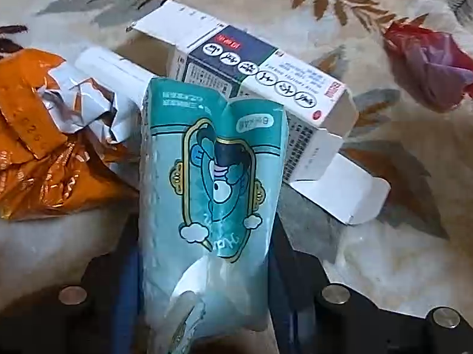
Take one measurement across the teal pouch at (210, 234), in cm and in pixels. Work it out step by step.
True size ≈ 3.5 cm
Edge pixels: (140, 231), (270, 237)
Apparent size = √((270 - 140)² + (237 - 231)²) = 130 px
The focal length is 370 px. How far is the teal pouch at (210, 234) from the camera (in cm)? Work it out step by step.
Depth = focal length · true size / apparent size = 370 · 3.5 / 130 = 10.0 cm
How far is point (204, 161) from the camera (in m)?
0.104
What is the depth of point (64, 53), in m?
0.203
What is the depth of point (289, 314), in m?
0.073
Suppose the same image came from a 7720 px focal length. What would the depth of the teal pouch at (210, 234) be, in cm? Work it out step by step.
Depth = focal length · true size / apparent size = 7720 · 3.5 / 130 = 207.8 cm
